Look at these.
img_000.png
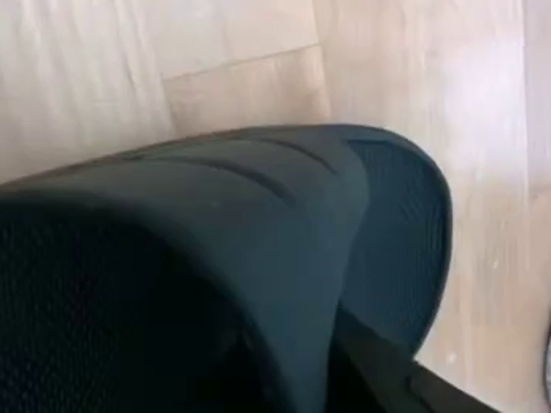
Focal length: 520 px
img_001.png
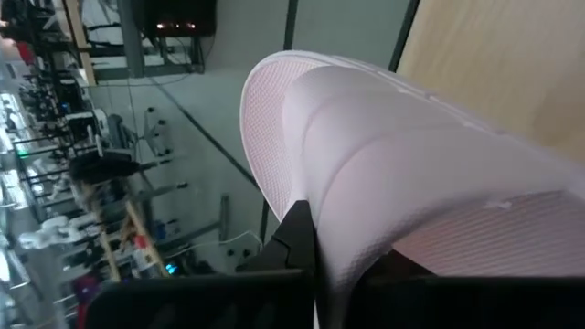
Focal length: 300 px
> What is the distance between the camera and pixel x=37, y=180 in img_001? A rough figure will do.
379 centimeters
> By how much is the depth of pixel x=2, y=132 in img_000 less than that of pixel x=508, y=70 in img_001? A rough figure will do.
10 centimeters
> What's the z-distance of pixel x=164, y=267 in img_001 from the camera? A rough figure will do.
215 centimeters
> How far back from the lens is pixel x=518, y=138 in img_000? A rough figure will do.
20 centimeters
